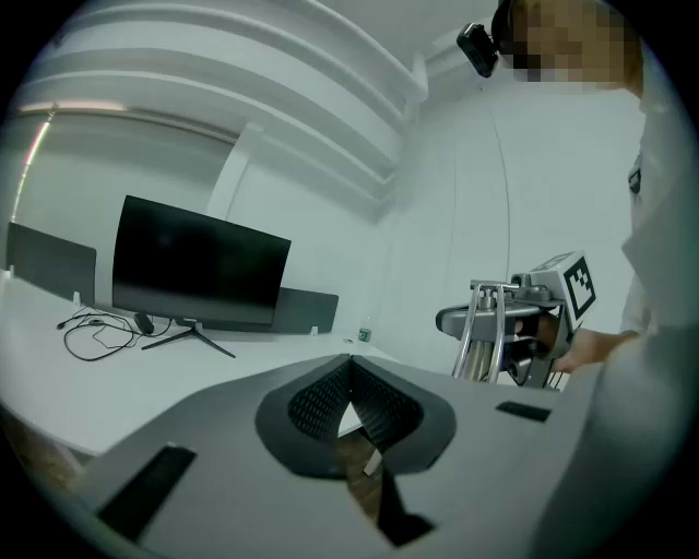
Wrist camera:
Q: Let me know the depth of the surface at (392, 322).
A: Approximately 995 millimeters.
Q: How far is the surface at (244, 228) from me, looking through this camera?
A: I'd estimate 484 millimeters.
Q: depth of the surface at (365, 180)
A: Its depth is about 1046 millimeters.
